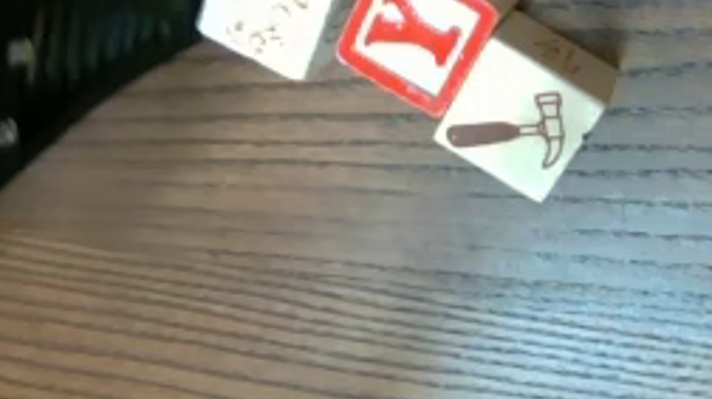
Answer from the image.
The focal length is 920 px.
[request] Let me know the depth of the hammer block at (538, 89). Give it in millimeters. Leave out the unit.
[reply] 204
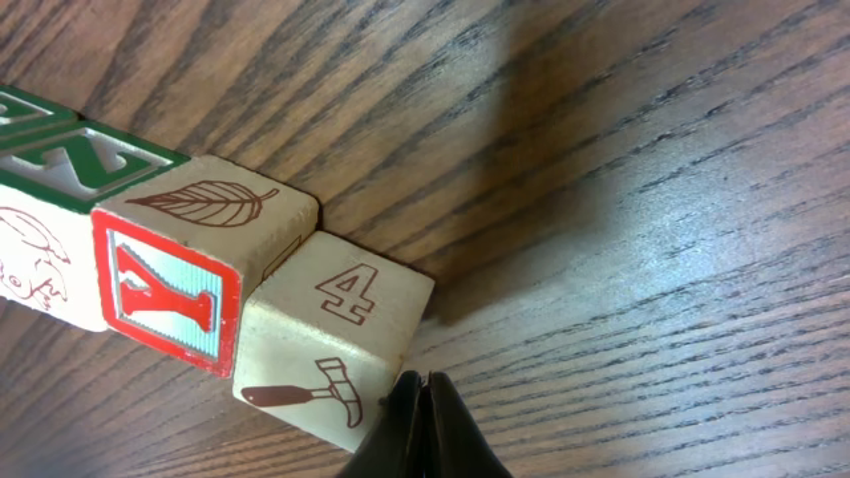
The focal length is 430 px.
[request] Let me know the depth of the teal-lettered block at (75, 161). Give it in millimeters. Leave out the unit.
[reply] 87
